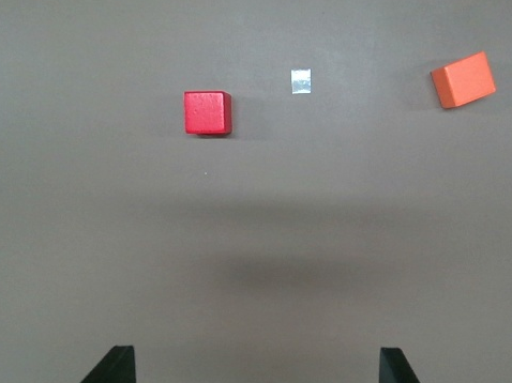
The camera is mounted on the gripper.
the red block at <207, 107> distance to camera = 49.6 centimetres
the red block at <207, 107> width (real) = 5.5 centimetres
the orange block at <464, 80> observed depth = 47.7 centimetres
Distance (the orange block at <464, 80>, the red block at <207, 107>) = 30.2 centimetres
